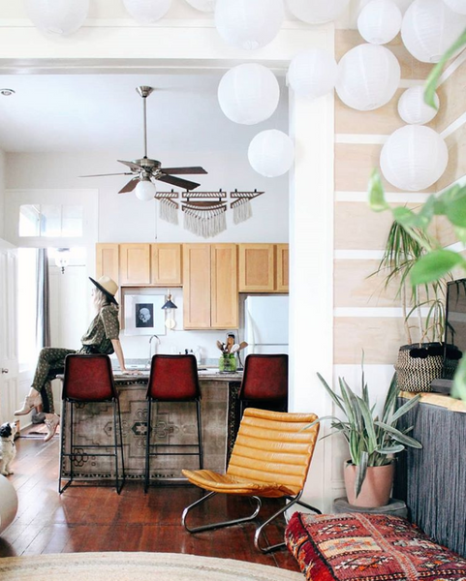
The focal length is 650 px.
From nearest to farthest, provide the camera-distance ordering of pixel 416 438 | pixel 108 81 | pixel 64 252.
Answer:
pixel 416 438 < pixel 108 81 < pixel 64 252

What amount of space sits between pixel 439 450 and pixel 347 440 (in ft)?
2.34

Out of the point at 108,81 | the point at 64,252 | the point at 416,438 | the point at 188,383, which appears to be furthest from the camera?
the point at 64,252

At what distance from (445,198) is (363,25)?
3.30 m

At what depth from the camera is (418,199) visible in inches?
152

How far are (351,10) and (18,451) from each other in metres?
5.04

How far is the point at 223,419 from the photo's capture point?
5109mm

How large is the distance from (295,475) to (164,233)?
507 centimetres

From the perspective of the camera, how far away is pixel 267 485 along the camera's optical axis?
336 centimetres

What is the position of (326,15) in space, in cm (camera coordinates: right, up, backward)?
(50, 146, -344)

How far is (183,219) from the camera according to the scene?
8.15 meters

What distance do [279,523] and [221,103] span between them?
8.27ft

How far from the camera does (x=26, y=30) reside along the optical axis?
376cm

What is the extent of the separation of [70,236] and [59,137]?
126 cm

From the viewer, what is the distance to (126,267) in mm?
7867

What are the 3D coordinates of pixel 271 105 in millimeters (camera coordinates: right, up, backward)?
(209, 1000, -3490)

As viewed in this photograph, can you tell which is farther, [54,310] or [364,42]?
[54,310]

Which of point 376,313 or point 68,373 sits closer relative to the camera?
point 376,313

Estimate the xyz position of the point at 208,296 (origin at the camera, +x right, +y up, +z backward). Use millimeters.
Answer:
(-295, -77, -7891)

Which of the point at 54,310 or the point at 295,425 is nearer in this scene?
the point at 295,425

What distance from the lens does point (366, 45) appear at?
11.1 feet

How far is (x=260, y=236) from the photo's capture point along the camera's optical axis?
27.0 feet

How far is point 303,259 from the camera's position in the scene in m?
3.80
